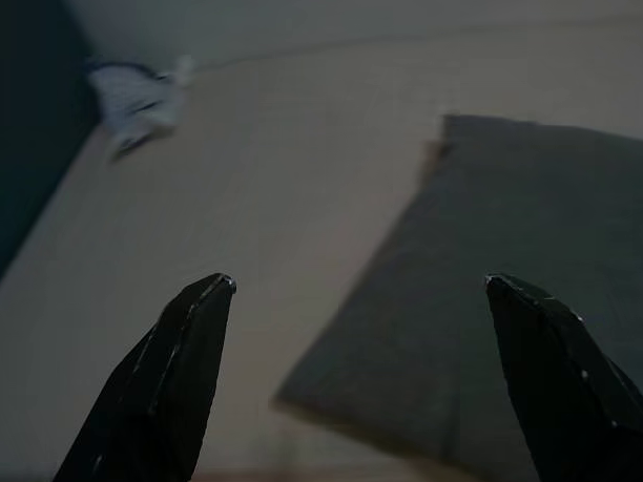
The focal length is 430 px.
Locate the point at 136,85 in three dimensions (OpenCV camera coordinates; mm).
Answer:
(-368, -309, 848)

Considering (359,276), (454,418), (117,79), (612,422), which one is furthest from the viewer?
(117,79)

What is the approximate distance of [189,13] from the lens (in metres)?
0.839

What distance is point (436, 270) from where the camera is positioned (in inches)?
13.69

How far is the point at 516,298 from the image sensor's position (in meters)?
0.095

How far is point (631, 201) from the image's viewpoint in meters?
0.356

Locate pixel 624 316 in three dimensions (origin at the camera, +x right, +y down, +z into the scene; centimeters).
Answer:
(20.6, 5.2, 28.4)

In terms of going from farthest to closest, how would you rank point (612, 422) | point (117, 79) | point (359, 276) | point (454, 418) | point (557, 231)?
1. point (117, 79)
2. point (359, 276)
3. point (557, 231)
4. point (454, 418)
5. point (612, 422)

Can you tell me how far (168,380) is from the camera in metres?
0.071

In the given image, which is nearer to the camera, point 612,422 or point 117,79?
point 612,422

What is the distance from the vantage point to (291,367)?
42.9 cm

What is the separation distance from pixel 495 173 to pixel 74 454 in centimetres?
41.3

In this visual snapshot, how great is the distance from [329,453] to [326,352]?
0.302 feet

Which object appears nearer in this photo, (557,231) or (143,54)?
(557,231)

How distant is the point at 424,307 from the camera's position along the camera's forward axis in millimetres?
333

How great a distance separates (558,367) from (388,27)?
91.7cm

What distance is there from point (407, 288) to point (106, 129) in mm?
748

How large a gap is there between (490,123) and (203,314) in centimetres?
48.4

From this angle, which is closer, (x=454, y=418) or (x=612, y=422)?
(x=612, y=422)

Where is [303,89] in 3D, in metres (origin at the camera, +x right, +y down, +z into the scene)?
(-0.034, -0.284, 0.799)

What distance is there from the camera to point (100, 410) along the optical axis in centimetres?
6.7

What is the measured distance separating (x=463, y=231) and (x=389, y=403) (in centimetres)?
15.6

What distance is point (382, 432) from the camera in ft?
1.036
